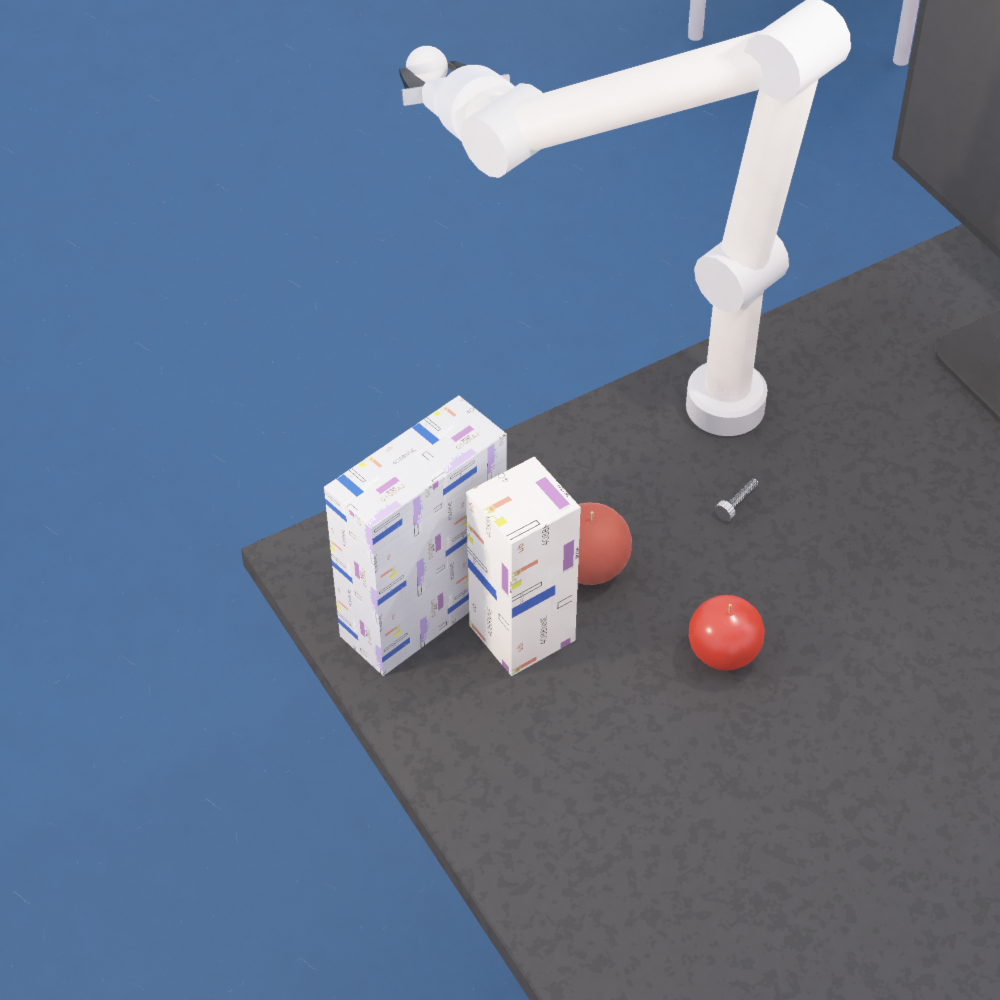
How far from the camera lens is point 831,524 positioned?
6.589 feet

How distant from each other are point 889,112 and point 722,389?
1.874 metres

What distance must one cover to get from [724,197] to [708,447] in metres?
1.631

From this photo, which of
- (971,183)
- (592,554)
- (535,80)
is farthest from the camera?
(535,80)

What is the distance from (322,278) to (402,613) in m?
1.723

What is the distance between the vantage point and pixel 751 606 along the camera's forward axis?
74.02 inches

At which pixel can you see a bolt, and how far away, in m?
(728,507), 1.999 m

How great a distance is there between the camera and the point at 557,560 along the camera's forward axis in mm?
1810

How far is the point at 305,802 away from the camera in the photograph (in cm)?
285.3

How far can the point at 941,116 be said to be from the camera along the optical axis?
6.905 ft

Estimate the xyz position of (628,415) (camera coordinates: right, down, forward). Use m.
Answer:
(0.128, -0.084, 2.099)

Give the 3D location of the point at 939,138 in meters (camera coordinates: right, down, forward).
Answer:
(0.444, -0.365, 2.123)

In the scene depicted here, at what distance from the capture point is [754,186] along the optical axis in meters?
1.836

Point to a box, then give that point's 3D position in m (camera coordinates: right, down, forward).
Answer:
[409,532], at (-0.077, 0.028, 1.782)

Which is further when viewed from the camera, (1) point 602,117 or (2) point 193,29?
(2) point 193,29

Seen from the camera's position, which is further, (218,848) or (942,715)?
(218,848)

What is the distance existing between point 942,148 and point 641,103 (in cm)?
47.4

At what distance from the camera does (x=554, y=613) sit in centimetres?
186.7

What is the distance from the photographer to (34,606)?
3.067 metres
